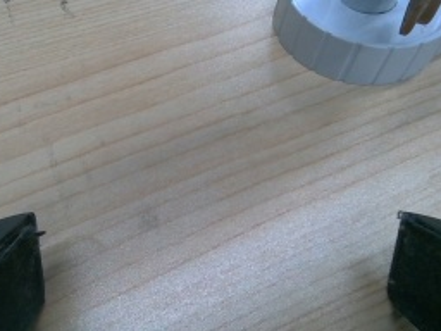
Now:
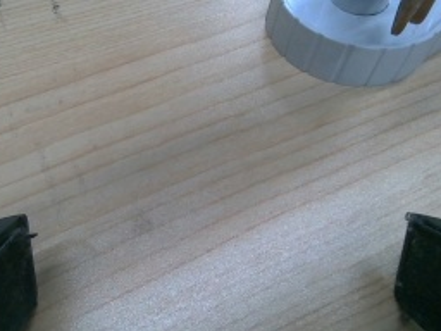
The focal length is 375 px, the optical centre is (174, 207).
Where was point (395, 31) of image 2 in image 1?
[403, 31]
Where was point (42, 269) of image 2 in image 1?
[50, 264]
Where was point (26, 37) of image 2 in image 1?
[35, 32]
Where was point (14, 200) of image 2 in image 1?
[23, 195]
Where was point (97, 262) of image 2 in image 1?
[104, 258]
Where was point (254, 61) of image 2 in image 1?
[261, 58]
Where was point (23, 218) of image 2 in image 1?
[31, 216]
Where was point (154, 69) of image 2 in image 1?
[161, 66]
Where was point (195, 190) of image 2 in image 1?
[202, 187]
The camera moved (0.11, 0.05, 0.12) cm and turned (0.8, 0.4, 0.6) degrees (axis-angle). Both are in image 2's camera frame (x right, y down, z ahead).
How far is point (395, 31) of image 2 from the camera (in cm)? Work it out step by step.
Match in image 1: (403, 31)
Lens distortion: small
Without the rotation = (403, 31) rotated by (-0.8, -0.4, -0.6) degrees = (396, 36)
Shift in y = 36 - 31 = 5 px, too small to triangulate
Depth by eye: about 11.4 cm
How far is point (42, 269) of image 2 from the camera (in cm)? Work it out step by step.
Match in image 1: (50, 264)
Lens distortion: small
Without the rotation = (50, 264) rotated by (-0.8, -0.4, -0.6) degrees = (47, 271)
Shift in x = 47 - 42 = 5 px, too small to triangulate
Depth by eye: about 10.1 cm
